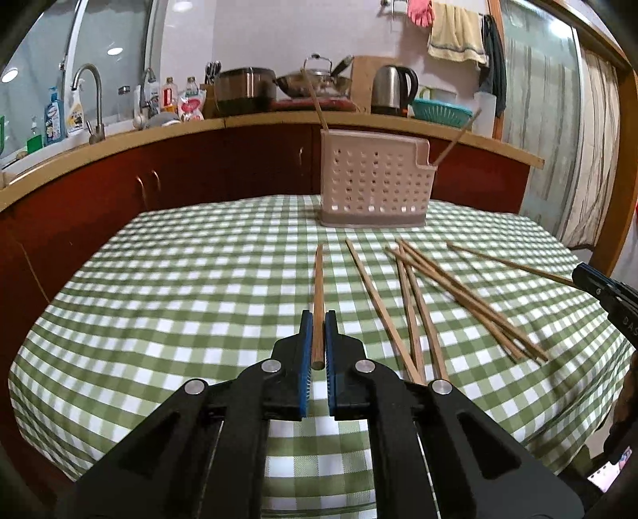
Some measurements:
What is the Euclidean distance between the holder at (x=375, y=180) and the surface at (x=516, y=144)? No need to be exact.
Close to 1513 millimetres.
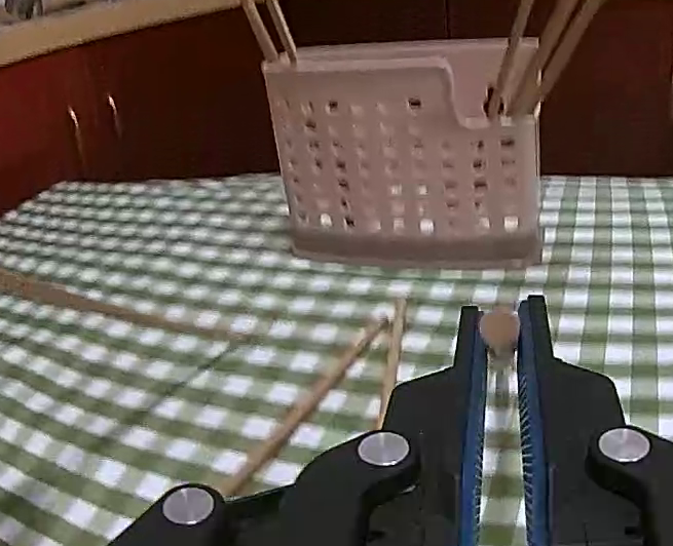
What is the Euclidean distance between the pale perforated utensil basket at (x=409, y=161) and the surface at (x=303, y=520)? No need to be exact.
Close to 357 millimetres.
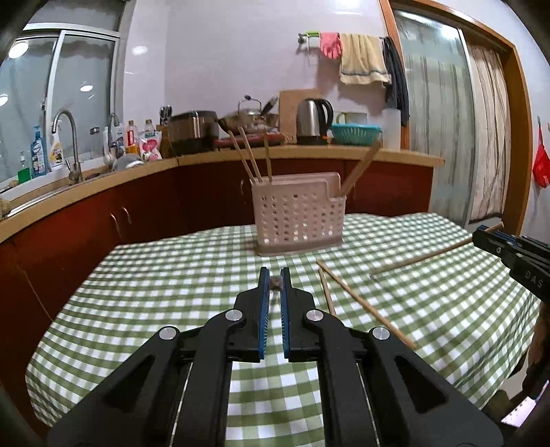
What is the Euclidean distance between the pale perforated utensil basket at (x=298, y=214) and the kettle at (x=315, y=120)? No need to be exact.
Close to 680 millimetres.
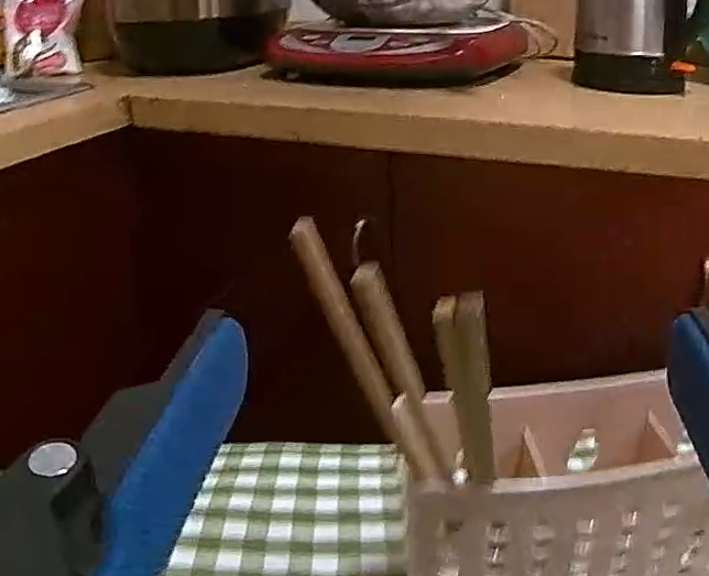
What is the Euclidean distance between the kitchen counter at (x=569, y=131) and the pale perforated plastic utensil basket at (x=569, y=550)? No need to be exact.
Close to 431 millimetres.
